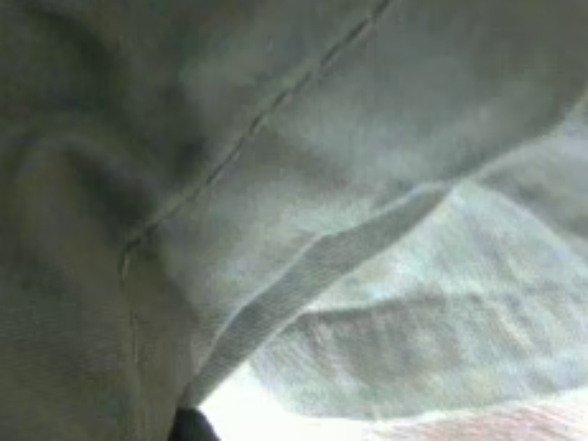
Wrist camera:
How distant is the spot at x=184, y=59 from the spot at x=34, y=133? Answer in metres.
That's roughly 0.026 m.
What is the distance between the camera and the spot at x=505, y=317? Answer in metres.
It's roughly 0.171 m from the lens.
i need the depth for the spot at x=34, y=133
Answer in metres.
Its depth is about 0.120 m.
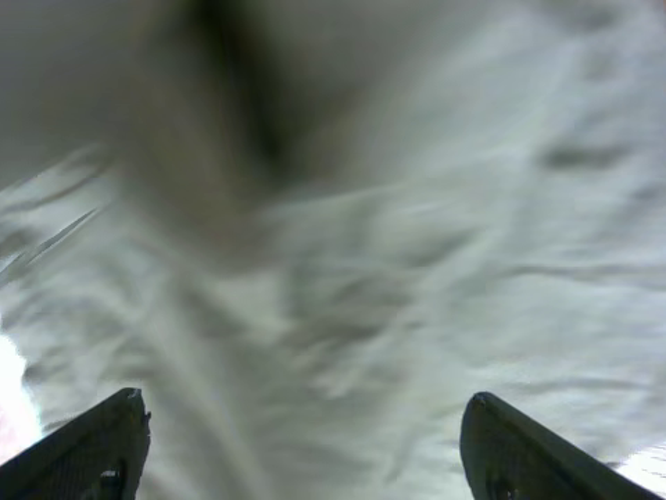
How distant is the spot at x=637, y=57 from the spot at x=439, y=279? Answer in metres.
That's roughly 0.125 m.
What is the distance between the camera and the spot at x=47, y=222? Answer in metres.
It's roughly 0.244 m from the lens.
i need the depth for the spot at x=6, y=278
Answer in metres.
Its depth is about 0.255 m.
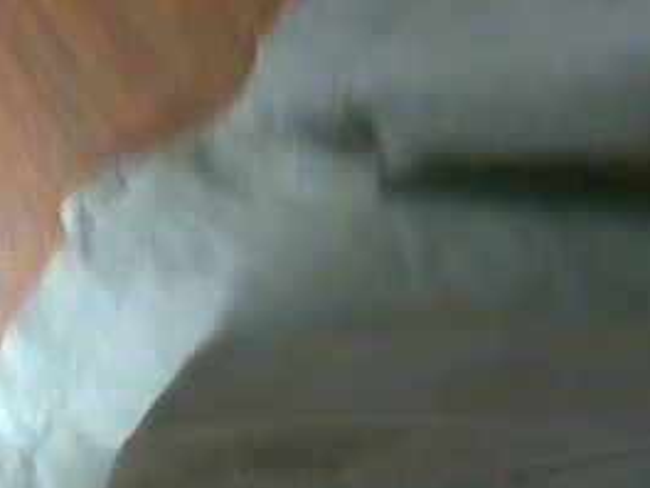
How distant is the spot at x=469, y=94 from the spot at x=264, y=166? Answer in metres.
That's roughly 0.050 m.
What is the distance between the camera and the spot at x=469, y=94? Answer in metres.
It's roughly 0.198 m from the lens.
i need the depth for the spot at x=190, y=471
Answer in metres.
Its depth is about 0.180 m.
